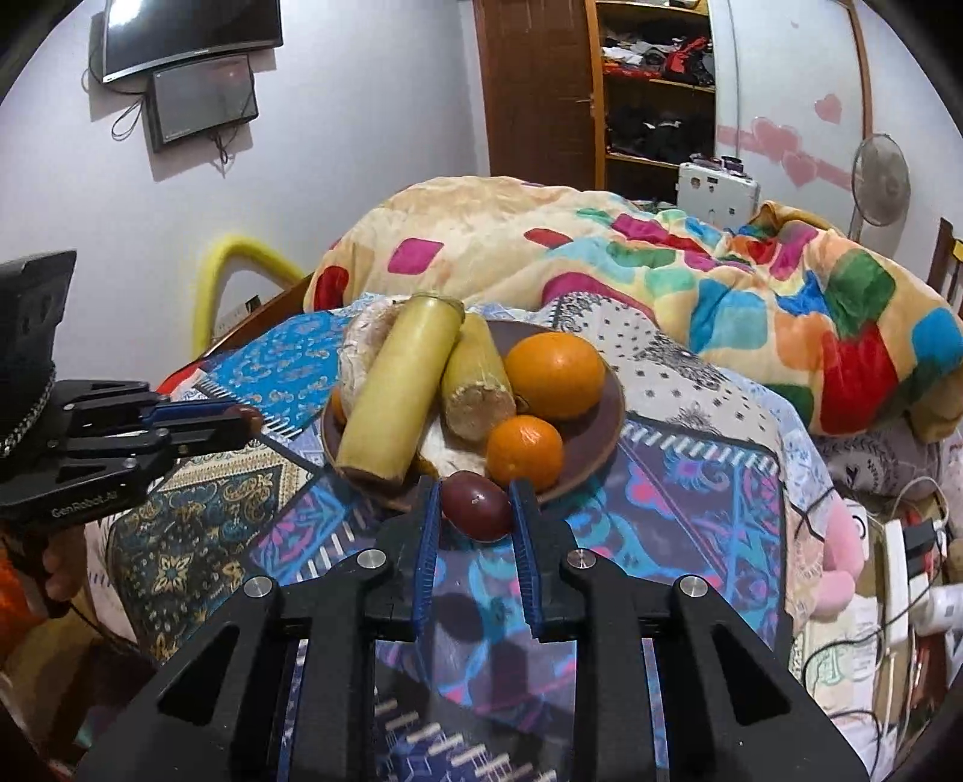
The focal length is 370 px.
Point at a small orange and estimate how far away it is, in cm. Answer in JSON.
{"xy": [526, 446], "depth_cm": 16.1}
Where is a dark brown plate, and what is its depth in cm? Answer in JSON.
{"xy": [590, 438], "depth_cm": 20.3}
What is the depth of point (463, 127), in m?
2.106
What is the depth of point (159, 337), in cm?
88.6
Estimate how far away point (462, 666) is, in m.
0.126
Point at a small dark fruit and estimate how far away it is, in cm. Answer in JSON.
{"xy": [476, 506], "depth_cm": 11.0}
